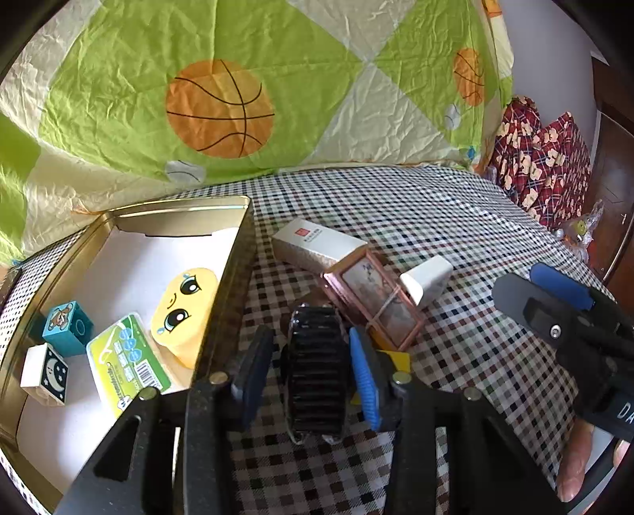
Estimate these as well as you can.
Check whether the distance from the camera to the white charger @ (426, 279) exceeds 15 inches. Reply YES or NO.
NO
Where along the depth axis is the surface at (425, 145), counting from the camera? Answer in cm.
42.5 centimetres
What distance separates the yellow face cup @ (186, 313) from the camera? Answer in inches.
5.0 inches
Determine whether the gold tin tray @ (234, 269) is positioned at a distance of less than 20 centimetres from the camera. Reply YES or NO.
YES
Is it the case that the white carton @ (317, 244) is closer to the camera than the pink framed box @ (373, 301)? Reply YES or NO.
NO
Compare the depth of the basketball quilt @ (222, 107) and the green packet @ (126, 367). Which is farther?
the basketball quilt
